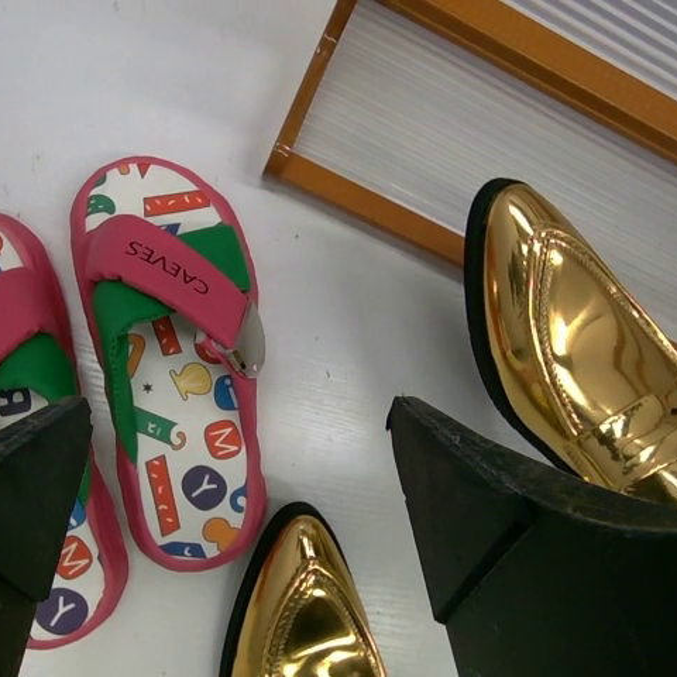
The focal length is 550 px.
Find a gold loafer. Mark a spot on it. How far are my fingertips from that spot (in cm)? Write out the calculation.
Where the fingertips would meet: pixel (239, 406), depth ~ 14.9 cm
Gold loafer: pixel (584, 374), depth ~ 26.6 cm
Forward = object depth - fingertip depth = 26.6 - 14.9 = 11.7 cm
Right of the fingertips ~ 16.3 cm
Down from the fingertips ~ -0.3 cm
Distance = sqrt(forward**2 + right**2 + down**2) = sqrt(11.7**2 + 16.3**2 + (-0.3)**2) = 20.1 cm
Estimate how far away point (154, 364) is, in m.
0.327
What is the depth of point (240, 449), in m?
0.327
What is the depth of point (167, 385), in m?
0.326
